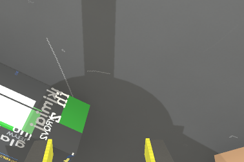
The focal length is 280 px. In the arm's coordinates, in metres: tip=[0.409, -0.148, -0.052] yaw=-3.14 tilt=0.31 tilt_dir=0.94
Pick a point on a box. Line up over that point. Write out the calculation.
Box: pixel (0, 114)
Spot straight below the gripper: (108, 100)
Gap right in the picture ≈ -0.050 m
Gap up in the picture ≈ 0.014 m (measured parallel to the ground, though from here the point appears below the landing spot)
Picture right, in the arm's axes = (cos(yaw), sin(yaw)) = (cos(-3.14), sin(-3.14)) = (-1.000, -0.002)
Picture up, in the arm's axes = (-sin(yaw), cos(yaw)) = (0.002, -1.000)
Move = gap right × picture right + gap up × picture up = -0.050 × (-1.000, -0.002) + 0.014 × (0.002, -1.000) = (0.050, -0.014) m
Goal = tip + move = (0.409, -0.148) + (0.050, -0.014) = (0.459, -0.162) m
Distance to move = √(0.050² + (-0.014)²) = 0.052 m
Lined up to begin with (within 0.02 m)? 0.052 ≥ 0.02, so no
